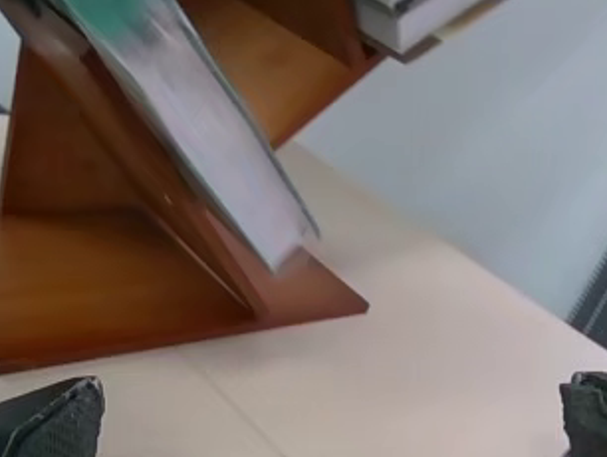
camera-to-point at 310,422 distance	42.4 cm
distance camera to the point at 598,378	9.8 cm
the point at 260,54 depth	49.7 cm
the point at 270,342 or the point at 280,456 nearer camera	the point at 280,456
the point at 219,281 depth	52.1 cm
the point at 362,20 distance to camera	43.8 cm
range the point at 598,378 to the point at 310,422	33.9 cm
